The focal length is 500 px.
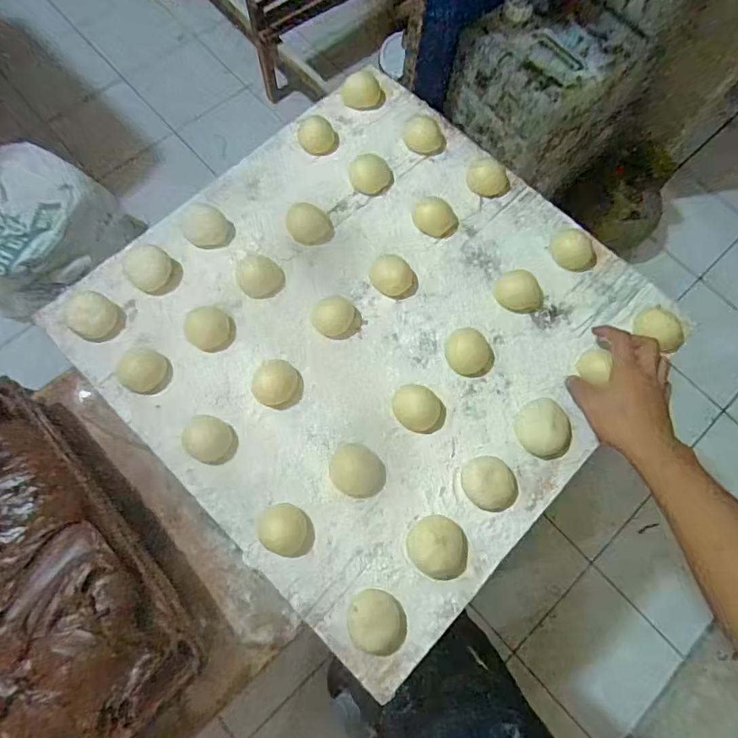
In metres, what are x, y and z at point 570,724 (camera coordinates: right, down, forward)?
(0.498, 0.878, 1.230)

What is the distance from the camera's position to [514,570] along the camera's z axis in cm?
134.4

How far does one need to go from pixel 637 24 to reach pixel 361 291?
0.979 m

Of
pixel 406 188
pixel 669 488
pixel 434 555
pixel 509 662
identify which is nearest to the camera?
pixel 669 488

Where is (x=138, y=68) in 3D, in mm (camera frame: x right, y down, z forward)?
(-920, -1196, 1987)

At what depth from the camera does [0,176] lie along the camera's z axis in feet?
4.278

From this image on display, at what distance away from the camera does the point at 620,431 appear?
0.480 metres

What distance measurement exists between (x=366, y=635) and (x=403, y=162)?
582 mm

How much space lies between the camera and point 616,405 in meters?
0.493

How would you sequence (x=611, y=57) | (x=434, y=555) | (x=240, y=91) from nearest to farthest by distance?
1. (x=434, y=555)
2. (x=611, y=57)
3. (x=240, y=91)

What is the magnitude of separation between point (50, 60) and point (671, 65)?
2.187 m

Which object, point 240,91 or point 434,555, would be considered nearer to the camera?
point 434,555

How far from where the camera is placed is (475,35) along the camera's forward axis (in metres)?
1.093

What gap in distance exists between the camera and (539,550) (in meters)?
1.352

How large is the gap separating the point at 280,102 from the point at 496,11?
3.092 ft

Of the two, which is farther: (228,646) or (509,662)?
(509,662)

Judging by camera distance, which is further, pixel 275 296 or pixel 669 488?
pixel 275 296

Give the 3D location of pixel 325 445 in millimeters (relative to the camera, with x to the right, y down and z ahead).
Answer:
(-49, 86, 561)

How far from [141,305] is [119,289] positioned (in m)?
0.035

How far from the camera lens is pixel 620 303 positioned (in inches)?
24.75

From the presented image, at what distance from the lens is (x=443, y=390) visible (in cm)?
58.6

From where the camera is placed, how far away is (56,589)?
47.7cm

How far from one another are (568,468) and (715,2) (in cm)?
119.3
